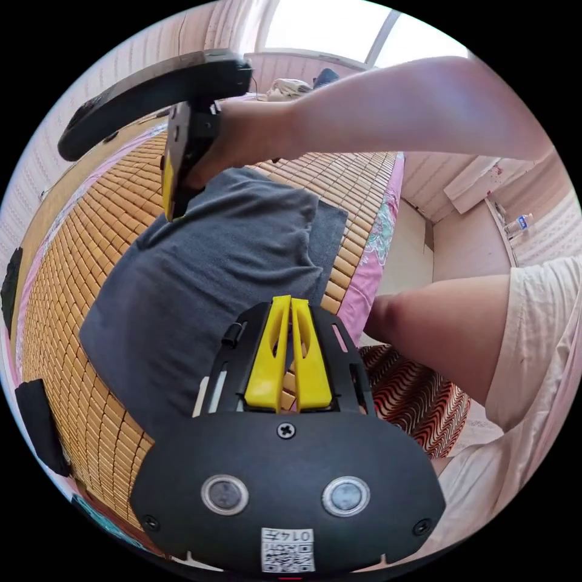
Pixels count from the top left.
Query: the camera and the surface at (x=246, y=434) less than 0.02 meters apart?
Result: nope
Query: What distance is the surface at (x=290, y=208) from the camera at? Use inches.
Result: 11.8 inches
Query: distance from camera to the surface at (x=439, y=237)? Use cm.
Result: 120.1 centimeters
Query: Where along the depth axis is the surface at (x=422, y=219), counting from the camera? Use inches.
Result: 53.4 inches
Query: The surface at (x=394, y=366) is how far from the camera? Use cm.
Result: 39.7 centimeters
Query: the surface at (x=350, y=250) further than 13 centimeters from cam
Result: yep
